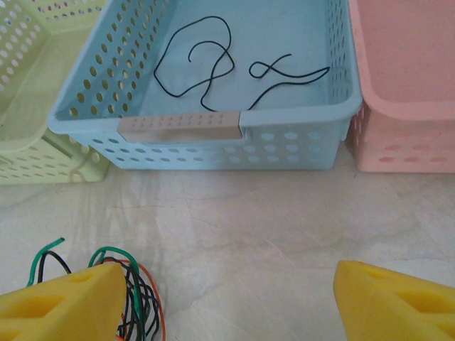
**Quick check: is the pink basket located at <403, 128> on the right side of the gripper? Return JSON.**
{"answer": true}

**Please indicate whether the blue basket located at <112, 108> is to the left or right of the robot's gripper in the image. Return JSON.**
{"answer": "left"}

**quick depth q: does the blue basket located at <112, 108> need to go farther from the cam or closer to the cam to get to the pink basket located at <403, 128>? Return JSON.**
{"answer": "closer"}

